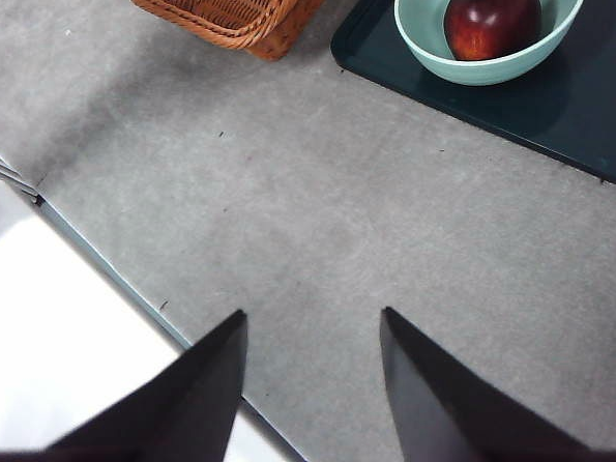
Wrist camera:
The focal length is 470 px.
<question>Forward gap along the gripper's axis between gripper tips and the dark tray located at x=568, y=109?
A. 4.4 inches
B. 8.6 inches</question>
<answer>B</answer>
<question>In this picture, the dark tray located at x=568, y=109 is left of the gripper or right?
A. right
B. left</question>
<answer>A</answer>
